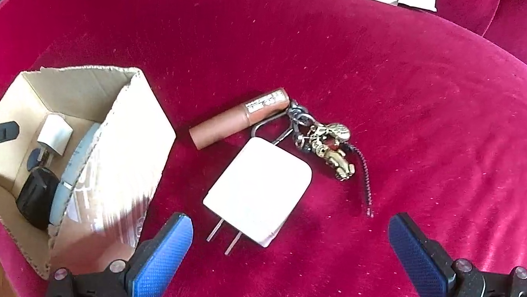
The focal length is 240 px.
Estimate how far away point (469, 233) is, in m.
0.131
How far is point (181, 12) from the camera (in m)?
0.261
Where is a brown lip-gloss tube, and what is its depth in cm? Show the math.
Location: (249, 113)
Edges: (193, 139), (287, 95)
Size in the image = sqrt((287 - 193)**2 + (139 - 95)**2) = 104 px
Real size ~ 7.2 cm
Distance = focal length * real size / size in the image = 240 * 7.2 / 104 = 16.6 cm
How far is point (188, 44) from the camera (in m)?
0.221
